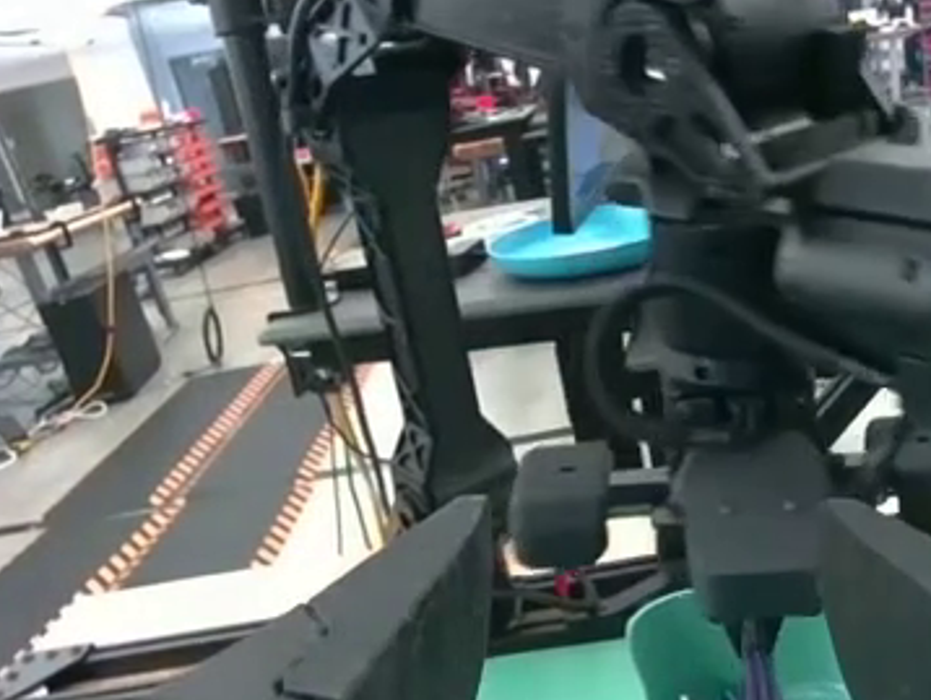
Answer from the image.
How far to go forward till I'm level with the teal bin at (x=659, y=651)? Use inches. 13.2 inches
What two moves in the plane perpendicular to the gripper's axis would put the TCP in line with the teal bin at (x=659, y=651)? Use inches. right: 1.4 inches, down: 10.8 inches
